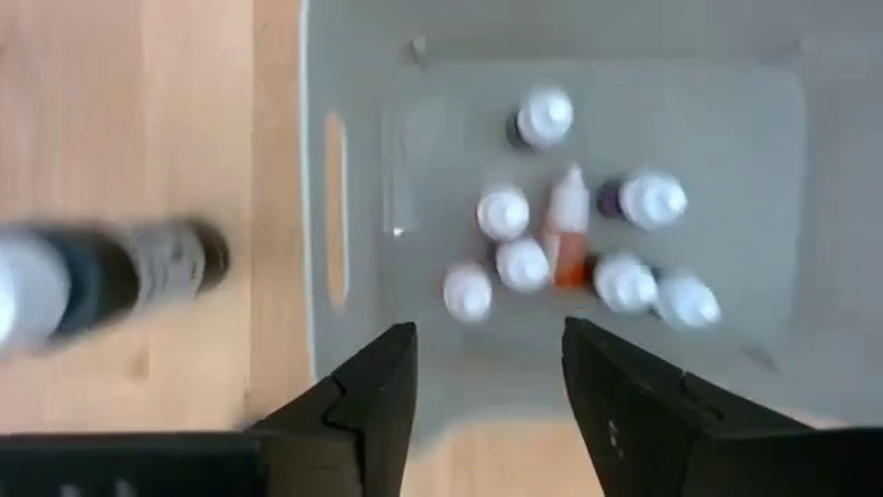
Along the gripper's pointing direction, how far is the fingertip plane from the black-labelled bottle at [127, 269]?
2.4 centimeters
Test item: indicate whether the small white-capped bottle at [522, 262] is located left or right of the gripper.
Right
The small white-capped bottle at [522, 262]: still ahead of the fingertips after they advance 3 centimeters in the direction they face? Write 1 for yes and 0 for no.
1
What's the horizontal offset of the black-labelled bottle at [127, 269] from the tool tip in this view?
Left: 10.4 centimeters
